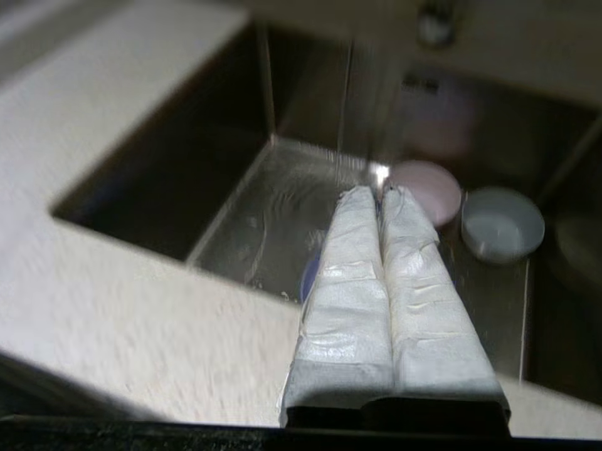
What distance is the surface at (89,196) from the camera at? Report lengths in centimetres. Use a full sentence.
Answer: From where the picture was taken, the surface at (89,196) is about 40.6 centimetres away.
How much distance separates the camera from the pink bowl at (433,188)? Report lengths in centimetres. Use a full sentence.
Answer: Measured from the camera, the pink bowl at (433,188) is 63.4 centimetres away.
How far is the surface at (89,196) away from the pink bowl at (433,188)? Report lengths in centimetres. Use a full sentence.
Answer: From the surface at (89,196) to the pink bowl at (433,188) it is 47.5 centimetres.
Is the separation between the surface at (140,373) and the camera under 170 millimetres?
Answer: No.
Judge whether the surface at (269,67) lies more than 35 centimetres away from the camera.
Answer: Yes.
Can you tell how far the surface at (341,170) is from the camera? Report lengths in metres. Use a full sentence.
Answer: In this image, the depth of the surface at (341,170) is roughly 0.702 metres.
